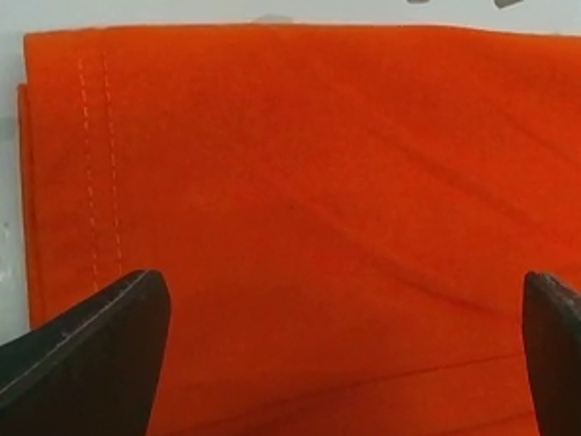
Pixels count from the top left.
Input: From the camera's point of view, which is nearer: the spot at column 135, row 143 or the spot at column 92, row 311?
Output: Looking at the spot at column 135, row 143 and the spot at column 92, row 311, what sits nearer the lens is the spot at column 92, row 311.
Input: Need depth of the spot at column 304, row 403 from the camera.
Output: The spot at column 304, row 403 appears at a camera distance of 0.206 m.
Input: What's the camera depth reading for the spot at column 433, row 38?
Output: The distance between the lens and the spot at column 433, row 38 is 0.225 m.
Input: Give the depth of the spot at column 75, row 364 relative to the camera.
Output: The scene depth at the spot at column 75, row 364 is 0.108 m.
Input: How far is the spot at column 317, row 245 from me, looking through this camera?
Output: The distance from the camera to the spot at column 317, row 245 comes out to 0.212 m.
